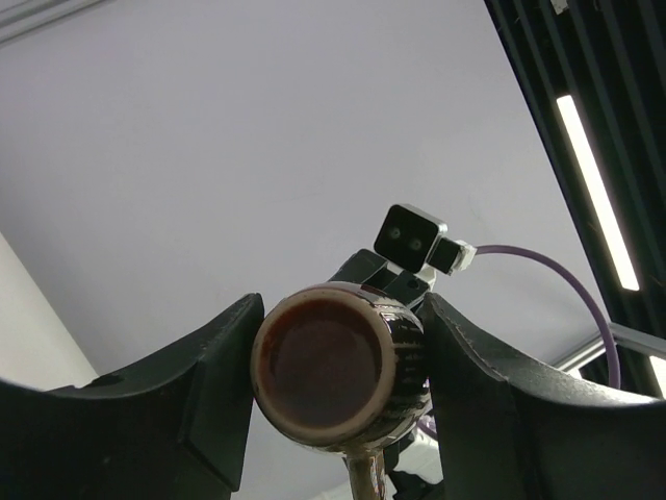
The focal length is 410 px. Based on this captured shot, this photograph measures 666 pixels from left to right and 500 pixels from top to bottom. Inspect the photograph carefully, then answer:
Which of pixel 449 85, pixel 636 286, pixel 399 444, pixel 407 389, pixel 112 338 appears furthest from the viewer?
pixel 636 286

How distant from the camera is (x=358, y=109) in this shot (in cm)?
74.1

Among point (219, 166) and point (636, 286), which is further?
point (636, 286)

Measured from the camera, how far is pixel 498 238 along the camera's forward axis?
825 mm

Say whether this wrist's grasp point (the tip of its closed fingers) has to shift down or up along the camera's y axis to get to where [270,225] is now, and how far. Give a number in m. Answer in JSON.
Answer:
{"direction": "up", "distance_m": 0.065}

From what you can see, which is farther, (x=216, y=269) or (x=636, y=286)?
(x=636, y=286)

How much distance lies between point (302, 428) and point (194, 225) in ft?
2.142

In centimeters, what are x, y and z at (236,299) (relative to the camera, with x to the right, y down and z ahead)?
(-18.4, 8.8, 73.8)

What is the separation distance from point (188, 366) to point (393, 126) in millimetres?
734

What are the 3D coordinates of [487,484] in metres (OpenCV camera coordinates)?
(0.028, 0.044, 0.076)

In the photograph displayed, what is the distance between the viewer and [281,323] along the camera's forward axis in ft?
0.390

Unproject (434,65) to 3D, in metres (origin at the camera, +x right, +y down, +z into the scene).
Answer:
(0.180, -0.348, 0.758)

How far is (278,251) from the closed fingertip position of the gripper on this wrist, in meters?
0.604

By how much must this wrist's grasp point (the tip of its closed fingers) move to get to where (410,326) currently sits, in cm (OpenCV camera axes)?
(2.1, 0.3, -2.8)

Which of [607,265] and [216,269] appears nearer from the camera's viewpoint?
[216,269]

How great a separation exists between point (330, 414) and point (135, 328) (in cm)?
69.8

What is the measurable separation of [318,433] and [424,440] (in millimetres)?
372

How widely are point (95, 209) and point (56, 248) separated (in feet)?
0.289

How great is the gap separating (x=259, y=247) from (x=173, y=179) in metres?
0.187

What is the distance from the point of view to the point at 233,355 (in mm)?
104

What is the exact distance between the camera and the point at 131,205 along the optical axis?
0.684 meters

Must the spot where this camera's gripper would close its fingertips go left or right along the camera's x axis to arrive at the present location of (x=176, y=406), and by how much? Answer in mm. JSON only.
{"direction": "left", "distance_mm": 29}

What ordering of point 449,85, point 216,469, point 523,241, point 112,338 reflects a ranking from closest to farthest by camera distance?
point 216,469, point 112,338, point 449,85, point 523,241

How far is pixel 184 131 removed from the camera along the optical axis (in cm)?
68.9

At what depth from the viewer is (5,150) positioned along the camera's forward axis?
0.637 meters

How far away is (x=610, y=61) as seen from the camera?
1.790 m

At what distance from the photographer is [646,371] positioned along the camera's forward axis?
92.38 inches
